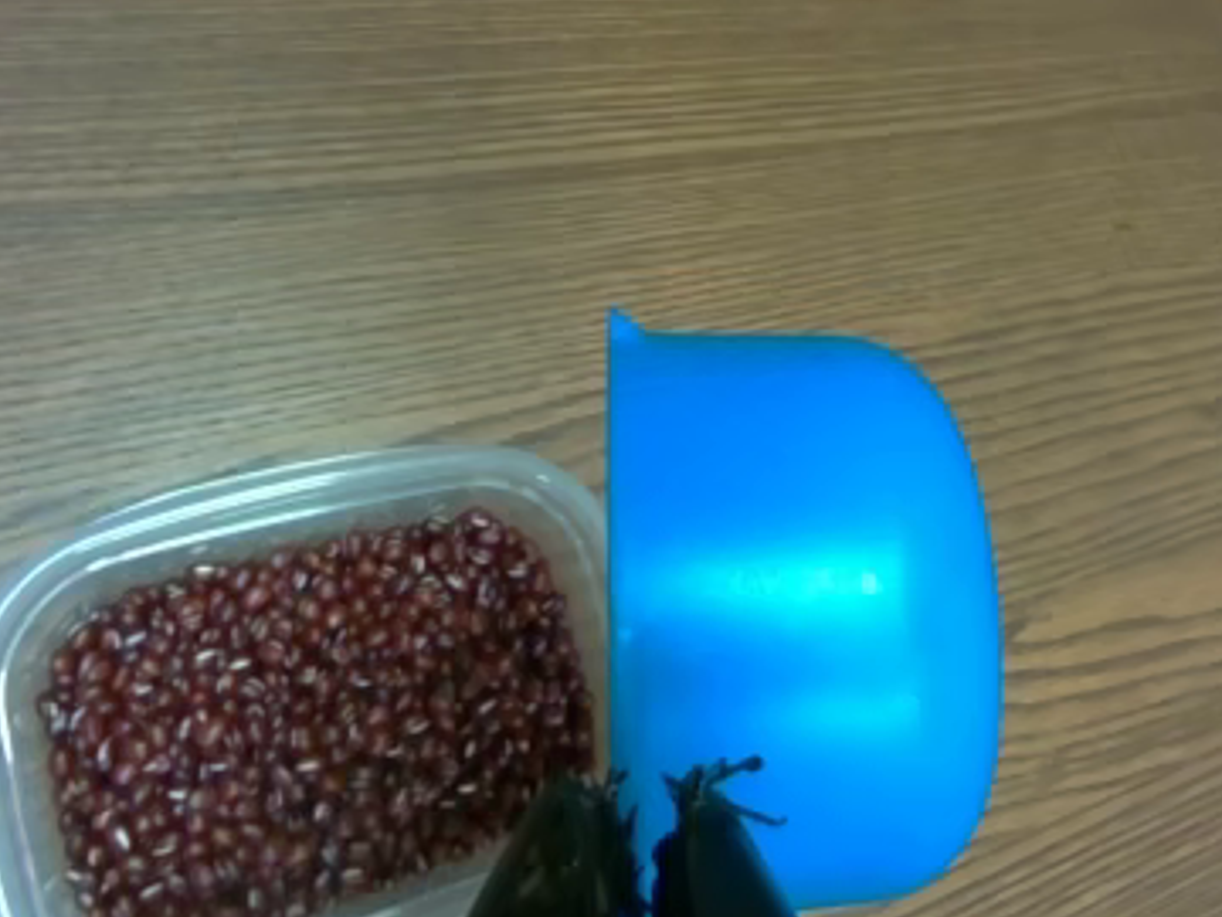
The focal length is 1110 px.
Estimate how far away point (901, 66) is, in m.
0.462
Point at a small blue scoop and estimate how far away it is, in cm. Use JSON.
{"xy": [802, 568], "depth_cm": 11.9}
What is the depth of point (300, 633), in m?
0.281
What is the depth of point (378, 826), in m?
0.271
